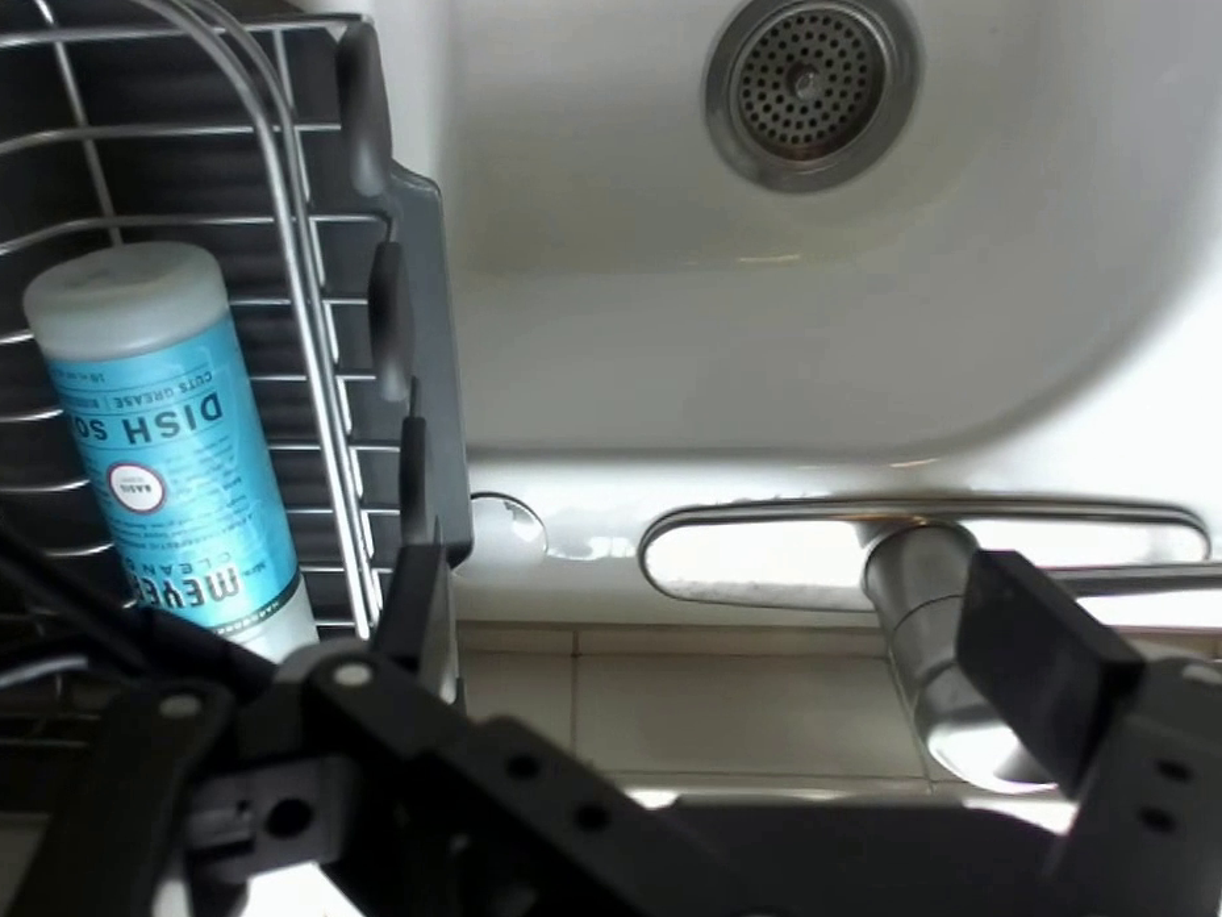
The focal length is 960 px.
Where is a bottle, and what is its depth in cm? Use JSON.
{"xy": [180, 453], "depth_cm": 32.2}
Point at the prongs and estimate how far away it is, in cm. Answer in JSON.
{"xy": [390, 322], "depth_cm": 29.9}
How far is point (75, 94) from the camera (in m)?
0.313
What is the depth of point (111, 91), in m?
0.314
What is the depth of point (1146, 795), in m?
0.088
